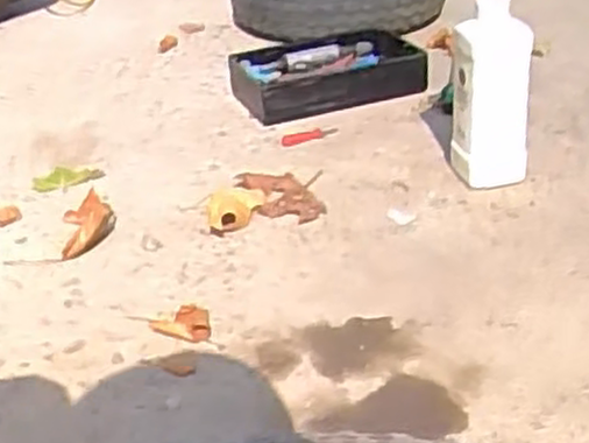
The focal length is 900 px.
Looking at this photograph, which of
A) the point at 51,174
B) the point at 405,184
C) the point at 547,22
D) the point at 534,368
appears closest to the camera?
the point at 534,368

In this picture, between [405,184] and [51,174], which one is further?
[51,174]

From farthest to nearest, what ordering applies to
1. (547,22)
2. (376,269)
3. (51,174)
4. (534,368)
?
(547,22)
(51,174)
(376,269)
(534,368)

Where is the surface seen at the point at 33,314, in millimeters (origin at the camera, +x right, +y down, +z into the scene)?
(-296, 105, 1014)

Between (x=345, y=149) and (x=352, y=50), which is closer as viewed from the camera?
(x=345, y=149)

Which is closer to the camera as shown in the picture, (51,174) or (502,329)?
(502,329)

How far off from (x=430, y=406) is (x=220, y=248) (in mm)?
358

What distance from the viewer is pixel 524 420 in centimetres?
80.8

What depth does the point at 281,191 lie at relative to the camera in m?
1.181

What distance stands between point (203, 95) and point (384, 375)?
0.787m

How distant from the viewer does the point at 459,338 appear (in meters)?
0.904

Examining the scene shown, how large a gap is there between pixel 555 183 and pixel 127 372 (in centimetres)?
56.1

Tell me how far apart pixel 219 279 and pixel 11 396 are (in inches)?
10.51

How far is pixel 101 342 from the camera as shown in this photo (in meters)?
0.964

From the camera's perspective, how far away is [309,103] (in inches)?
53.56

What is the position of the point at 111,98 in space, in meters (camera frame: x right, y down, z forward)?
(-0.326, -0.218, 1.585)

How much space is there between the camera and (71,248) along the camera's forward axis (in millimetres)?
1110

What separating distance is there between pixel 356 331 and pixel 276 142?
467mm

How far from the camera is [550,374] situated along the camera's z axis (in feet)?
2.776

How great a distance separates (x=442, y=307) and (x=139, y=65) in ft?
3.125

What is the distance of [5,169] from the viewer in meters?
1.305

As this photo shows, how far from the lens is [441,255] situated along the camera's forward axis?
103.3 centimetres

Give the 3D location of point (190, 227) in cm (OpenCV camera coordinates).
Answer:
(-13.1, 0.8, 113.2)
